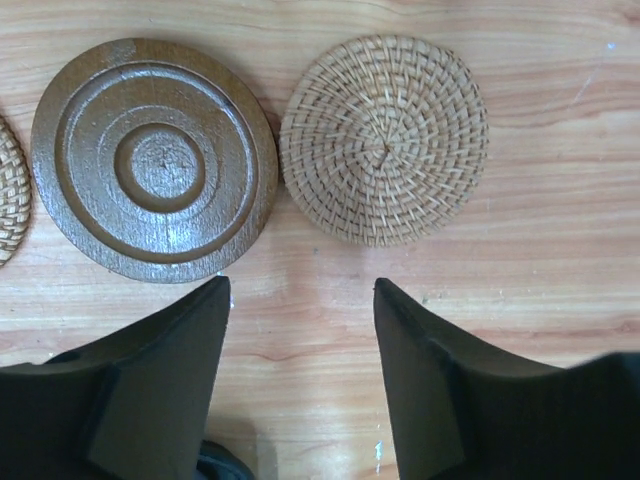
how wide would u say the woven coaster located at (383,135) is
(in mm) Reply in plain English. Around 98 millimeters across.
